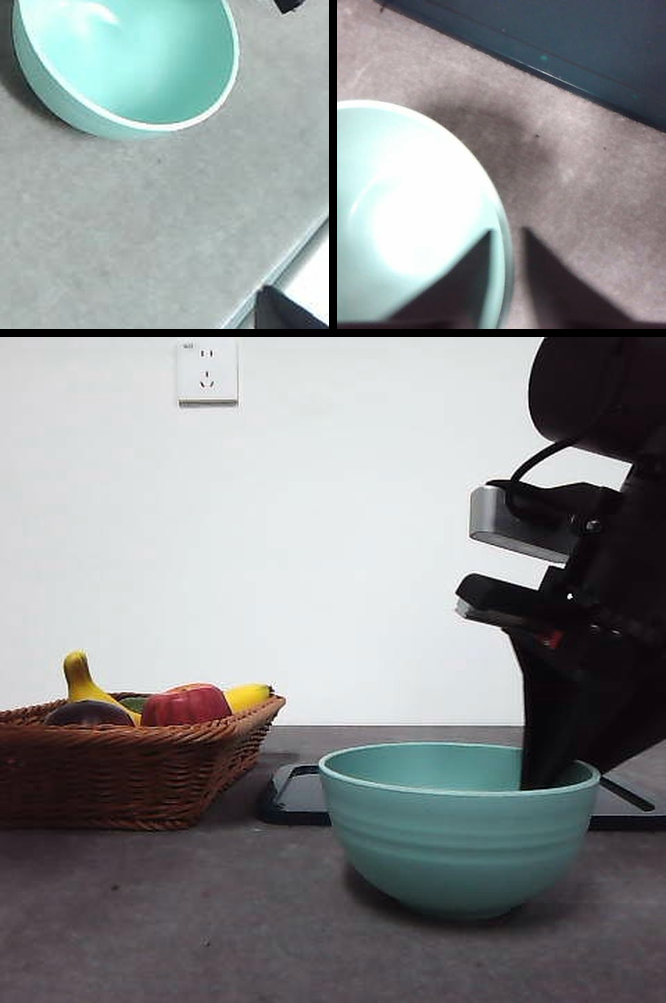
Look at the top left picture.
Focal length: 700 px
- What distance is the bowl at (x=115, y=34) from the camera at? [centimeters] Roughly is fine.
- 40 cm
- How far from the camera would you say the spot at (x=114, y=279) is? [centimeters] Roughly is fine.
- 35 cm
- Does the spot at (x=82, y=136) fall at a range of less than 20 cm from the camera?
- no
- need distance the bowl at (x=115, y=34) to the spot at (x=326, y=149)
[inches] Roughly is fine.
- 6 in
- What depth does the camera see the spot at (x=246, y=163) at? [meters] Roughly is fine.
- 0.42 m
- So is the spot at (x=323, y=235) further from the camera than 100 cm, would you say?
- no
